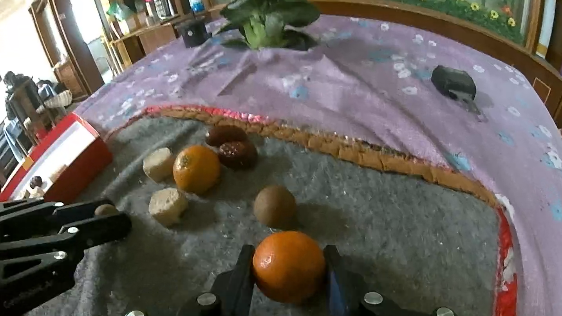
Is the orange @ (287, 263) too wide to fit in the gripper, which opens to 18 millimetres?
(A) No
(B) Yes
B

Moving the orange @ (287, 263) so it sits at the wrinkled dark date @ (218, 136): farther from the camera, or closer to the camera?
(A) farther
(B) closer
A

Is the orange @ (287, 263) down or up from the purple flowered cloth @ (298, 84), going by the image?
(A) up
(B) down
B

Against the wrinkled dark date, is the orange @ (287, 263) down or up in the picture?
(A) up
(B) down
B

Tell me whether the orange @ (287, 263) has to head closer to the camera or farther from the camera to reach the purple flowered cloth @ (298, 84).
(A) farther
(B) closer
A

